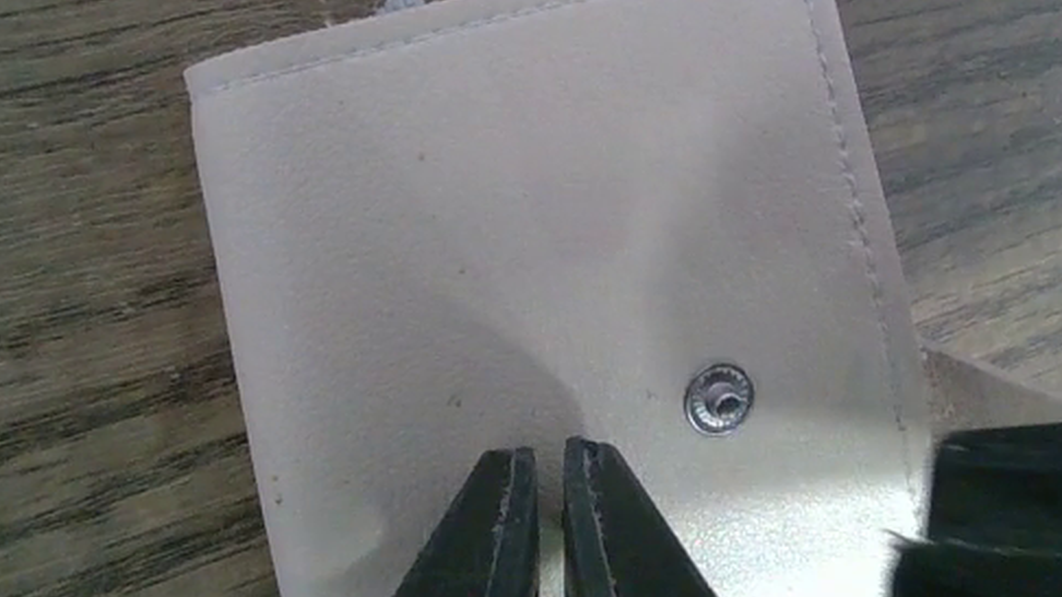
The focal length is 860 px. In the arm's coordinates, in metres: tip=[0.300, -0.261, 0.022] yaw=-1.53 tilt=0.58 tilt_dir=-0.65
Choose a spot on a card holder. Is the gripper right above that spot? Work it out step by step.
Card holder: pixel (538, 200)
Spot straight below the gripper: (551, 496)
Offset right in the picture: about -0.003 m
Offset up in the picture: about 0.033 m
Picture right, in the arm's axes = (cos(yaw), sin(yaw)) = (cos(-1.53), sin(-1.53)) = (0.041, -0.999)
Picture up, in the arm's axes = (-sin(yaw), cos(yaw)) = (0.999, 0.041)
Move = offset right * picture right + offset up * picture up = -0.003 * (0.041, -0.999) + 0.033 * (0.999, 0.041) = (0.033, 0.004) m
Target = tip + move = (0.300, -0.261) + (0.033, 0.004) = (0.333, -0.257) m
Length of the move = sqrt(0.033^2 + 0.004^2) = 0.033 m
Lined up (within 0.02 m)? 0.033 >= 0.02, so no
